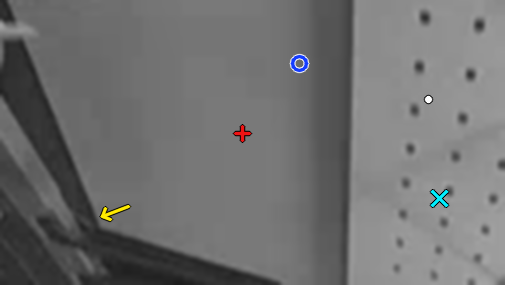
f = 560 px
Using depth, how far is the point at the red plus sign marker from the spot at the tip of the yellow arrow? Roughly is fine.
8 inches
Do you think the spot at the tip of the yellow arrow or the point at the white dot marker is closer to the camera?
the point at the white dot marker
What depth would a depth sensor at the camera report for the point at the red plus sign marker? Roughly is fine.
17 inches
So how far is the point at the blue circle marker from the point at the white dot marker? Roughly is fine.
4 inches
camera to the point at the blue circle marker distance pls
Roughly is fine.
15 inches
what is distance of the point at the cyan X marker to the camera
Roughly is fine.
14 inches
